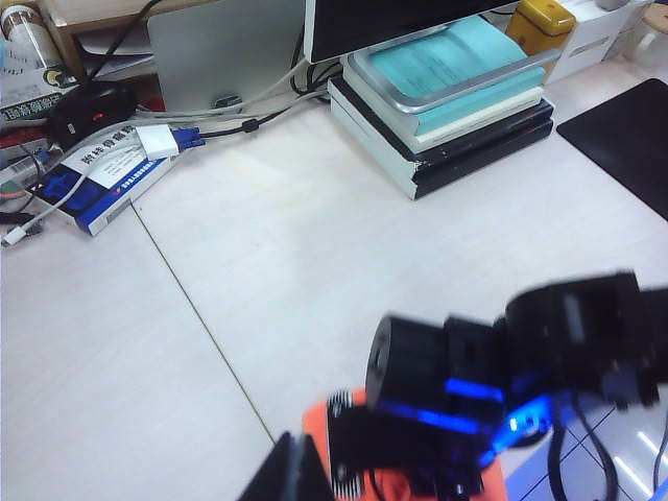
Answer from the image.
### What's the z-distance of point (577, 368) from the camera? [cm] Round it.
I'd say 23 cm.

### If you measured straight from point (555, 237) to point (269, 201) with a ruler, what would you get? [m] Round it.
Roughly 0.39 m in a straight line.

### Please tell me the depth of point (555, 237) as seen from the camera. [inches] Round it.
Depth: 26 in.

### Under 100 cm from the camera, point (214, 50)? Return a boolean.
true

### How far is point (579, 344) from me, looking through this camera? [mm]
I'd say 234 mm.

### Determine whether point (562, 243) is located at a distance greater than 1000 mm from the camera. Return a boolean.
false

